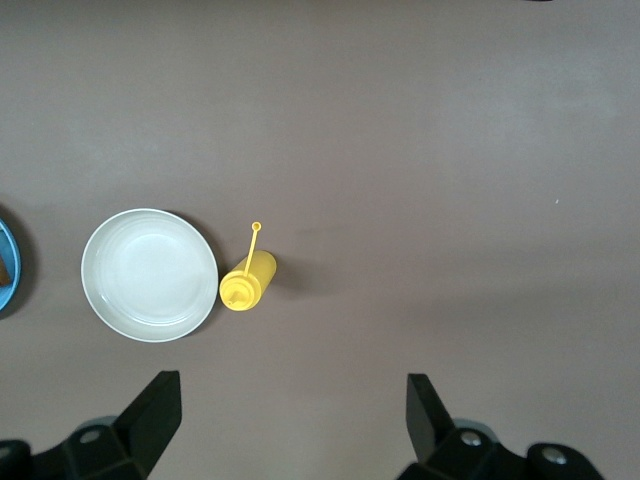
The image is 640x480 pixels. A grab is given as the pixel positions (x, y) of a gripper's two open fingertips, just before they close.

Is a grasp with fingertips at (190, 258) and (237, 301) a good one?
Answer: No

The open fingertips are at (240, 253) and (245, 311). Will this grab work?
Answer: Yes

